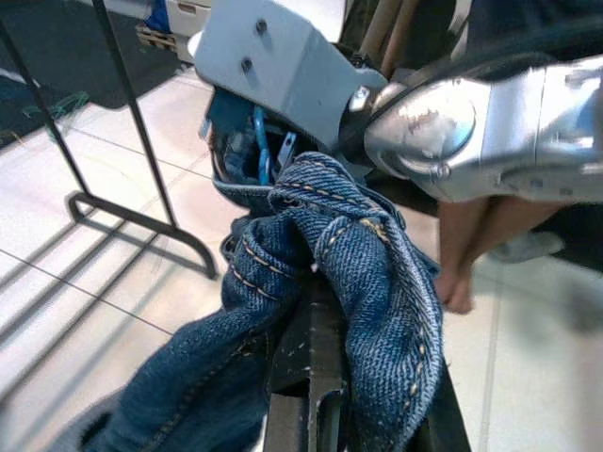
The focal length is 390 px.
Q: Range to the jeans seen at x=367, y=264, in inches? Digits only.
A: 2.8
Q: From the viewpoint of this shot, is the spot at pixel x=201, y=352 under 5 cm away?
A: no
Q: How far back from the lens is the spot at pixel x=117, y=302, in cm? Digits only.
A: 94.5
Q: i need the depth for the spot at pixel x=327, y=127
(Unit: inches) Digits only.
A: 7.3
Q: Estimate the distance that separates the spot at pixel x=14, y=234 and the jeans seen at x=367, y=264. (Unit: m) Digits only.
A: 1.271
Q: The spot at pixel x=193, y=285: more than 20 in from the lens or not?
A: yes
